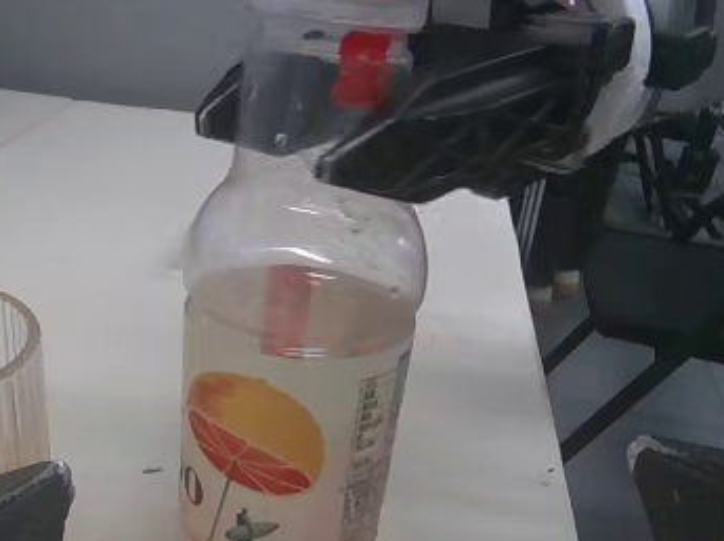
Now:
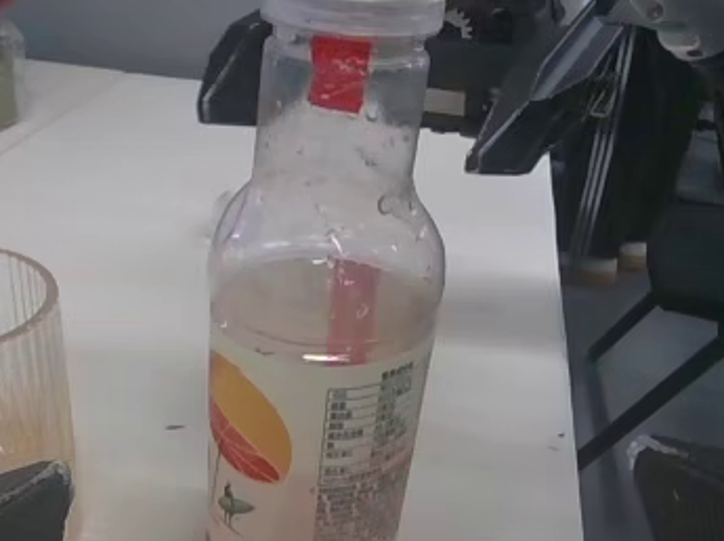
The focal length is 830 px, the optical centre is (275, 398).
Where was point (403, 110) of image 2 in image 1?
moved
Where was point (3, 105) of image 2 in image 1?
out of view
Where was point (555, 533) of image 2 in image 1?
out of view
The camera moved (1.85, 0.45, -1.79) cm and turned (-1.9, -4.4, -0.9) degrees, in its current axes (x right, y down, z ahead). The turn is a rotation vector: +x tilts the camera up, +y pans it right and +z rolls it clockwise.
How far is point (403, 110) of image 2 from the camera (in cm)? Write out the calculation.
Match in image 1: it moved, so can't triangulate
Depth by eye ~ 18.7 cm
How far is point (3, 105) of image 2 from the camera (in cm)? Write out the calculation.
Match in image 1: out of view, so can't triangulate
Depth by eye ~ 63.2 cm
